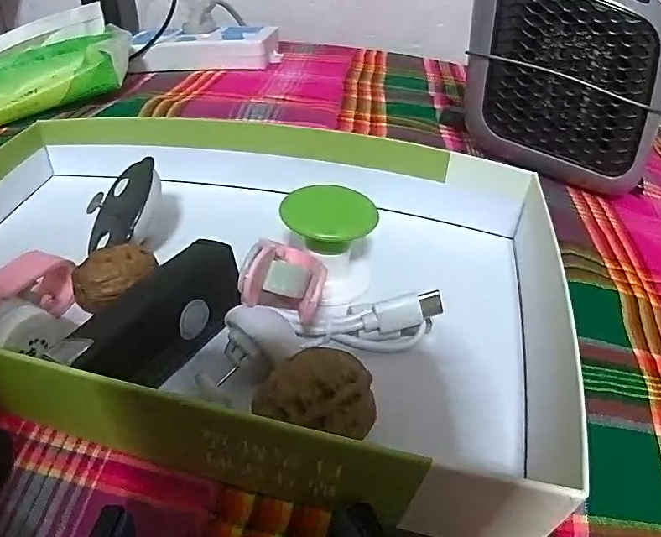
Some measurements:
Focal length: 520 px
viewer distance to the surface at (x=128, y=523)	97 millimeters
further back: the surface at (x=133, y=96) or the surface at (x=424, y=482)	the surface at (x=133, y=96)
additional distance the surface at (x=271, y=289) beyond the surface at (x=325, y=475)	53 millimeters
distance camera to the surface at (x=340, y=280)	184 millimeters
depth at the surface at (x=419, y=101)	376 millimeters
